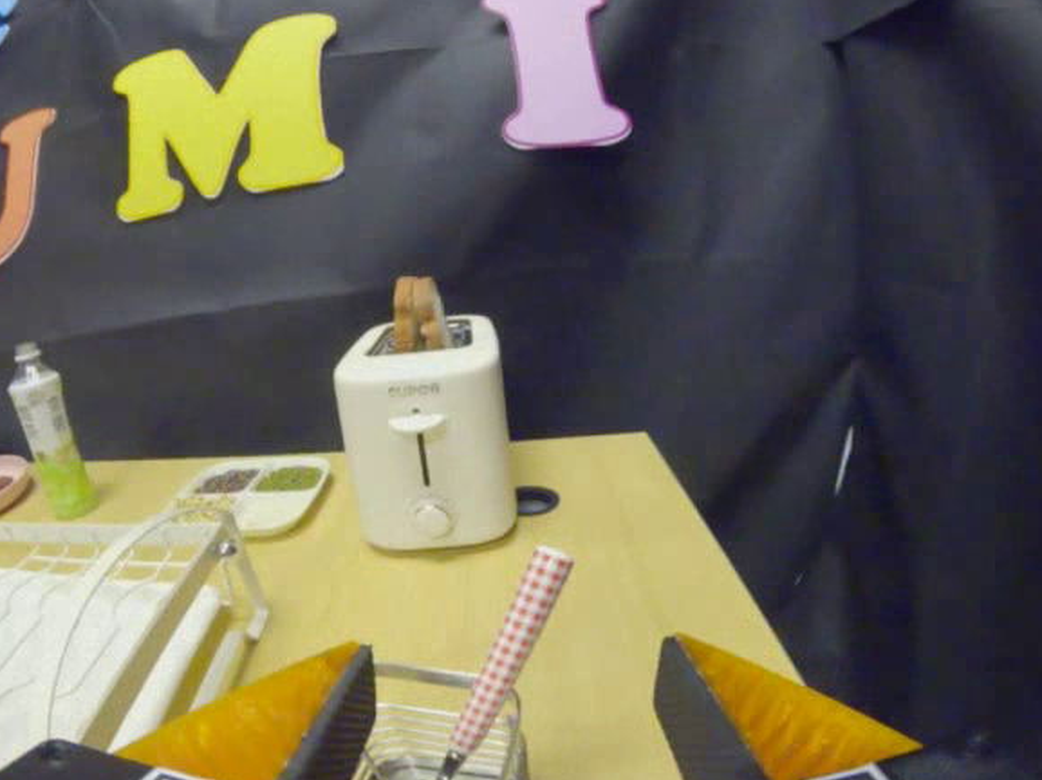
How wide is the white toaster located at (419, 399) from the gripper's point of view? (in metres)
0.113 m wide.
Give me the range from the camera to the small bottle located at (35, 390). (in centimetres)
Maybe 42.4 cm.
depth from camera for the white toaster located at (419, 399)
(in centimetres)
37.7 cm.
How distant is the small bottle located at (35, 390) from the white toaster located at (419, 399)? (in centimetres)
Looks like 42.0 cm.
